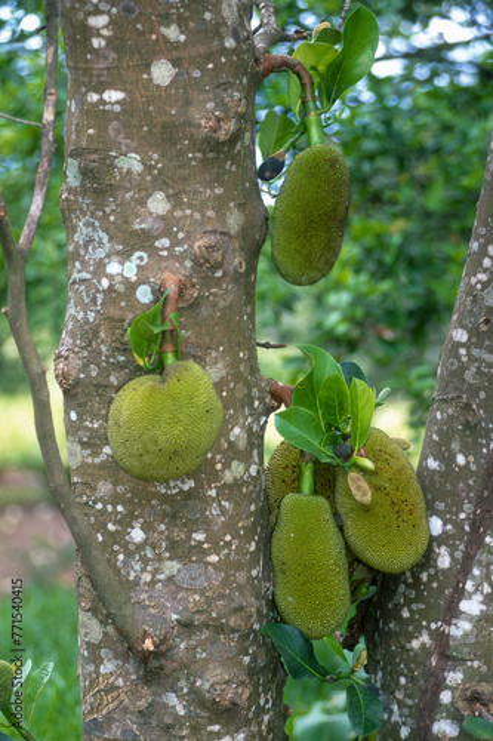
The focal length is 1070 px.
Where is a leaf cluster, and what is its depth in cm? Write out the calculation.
Pixel: (323, 74)
Endpoints: (261, 151), (372, 14)
Span in pixels = √((372 - 261)² + (151 - 14)²) = 176 px
True span ≈ 27.7 cm
Depth = focal length · true span / span in pixels = 1070 · 27.7 / 176 = 168.4 cm
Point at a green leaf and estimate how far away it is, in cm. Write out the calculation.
Pixel: (353, 54)
Endpoints: (329, 107), (370, 11)
Span in pixels = √((370 - 329)² + (107 - 11)²) = 104 px
True span ≈ 16.1 cm
Depth = focal length · true span / span in pixels = 1070 · 16.1 / 104 = 165.6 cm
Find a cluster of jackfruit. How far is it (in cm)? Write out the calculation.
Pixel: (323, 540)
Endpoints: (279, 612), (401, 449)
Span in pixels = √((401 - 279)² + (612 - 449)²) = 204 px
True span ≈ 29.3 cm
Depth = focal length · true span / span in pixels = 1070 · 29.3 / 204 = 153.7 cm
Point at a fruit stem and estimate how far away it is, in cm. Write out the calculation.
Pixel: (307, 92)
Endpoints: (279, 54), (323, 143)
Span in pixels = √((323 - 279)² + (143 - 54)²) = 99 px
True span ≈ 15.3 cm
Depth = focal length · true span / span in pixels = 1070 · 15.3 / 99 = 165.4 cm
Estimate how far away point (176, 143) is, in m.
1.465
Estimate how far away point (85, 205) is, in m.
1.482
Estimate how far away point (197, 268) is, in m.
1.475
